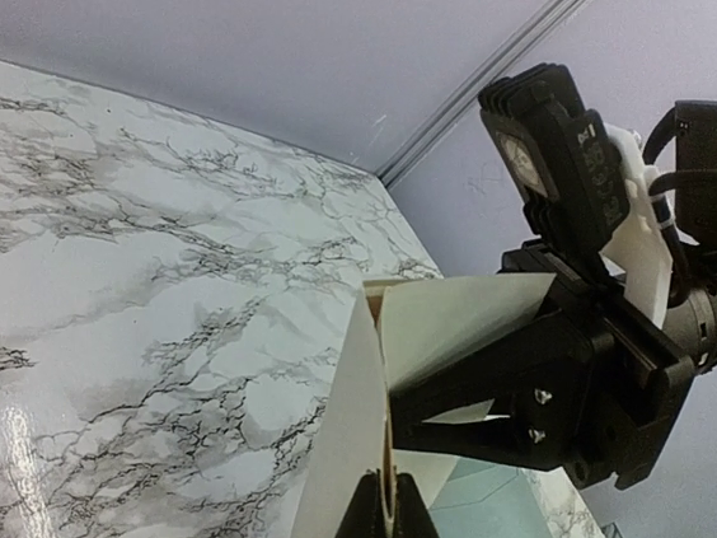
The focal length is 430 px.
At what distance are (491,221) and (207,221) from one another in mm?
468

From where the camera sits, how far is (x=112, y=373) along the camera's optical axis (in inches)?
8.89

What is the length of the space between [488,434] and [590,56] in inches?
26.77

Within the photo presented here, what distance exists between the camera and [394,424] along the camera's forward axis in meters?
0.135

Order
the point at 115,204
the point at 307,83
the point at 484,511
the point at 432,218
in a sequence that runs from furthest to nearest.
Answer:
1. the point at 432,218
2. the point at 307,83
3. the point at 484,511
4. the point at 115,204

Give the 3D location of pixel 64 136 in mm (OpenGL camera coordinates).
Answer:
(-262, 115, -308)

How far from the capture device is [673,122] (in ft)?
0.473

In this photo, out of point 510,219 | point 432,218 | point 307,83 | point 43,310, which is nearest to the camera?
point 43,310

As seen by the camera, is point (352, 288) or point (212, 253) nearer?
point (212, 253)

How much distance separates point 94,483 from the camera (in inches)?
6.94

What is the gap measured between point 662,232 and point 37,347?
0.305m

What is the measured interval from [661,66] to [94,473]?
31.56 inches

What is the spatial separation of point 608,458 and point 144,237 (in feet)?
1.087

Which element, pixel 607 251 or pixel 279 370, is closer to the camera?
pixel 607 251

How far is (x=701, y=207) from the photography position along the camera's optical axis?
0.452 ft

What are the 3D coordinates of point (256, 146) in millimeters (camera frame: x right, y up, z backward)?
(-132, 156, -527)

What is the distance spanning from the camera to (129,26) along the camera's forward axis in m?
0.370

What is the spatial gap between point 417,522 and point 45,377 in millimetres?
224

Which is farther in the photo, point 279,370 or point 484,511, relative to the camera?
point 484,511

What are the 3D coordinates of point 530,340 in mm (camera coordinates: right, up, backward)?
(56, -23, -131)

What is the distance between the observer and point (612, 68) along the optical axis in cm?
55.2

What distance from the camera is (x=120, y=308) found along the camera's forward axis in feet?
0.844

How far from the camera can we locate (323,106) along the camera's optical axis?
1.985 feet
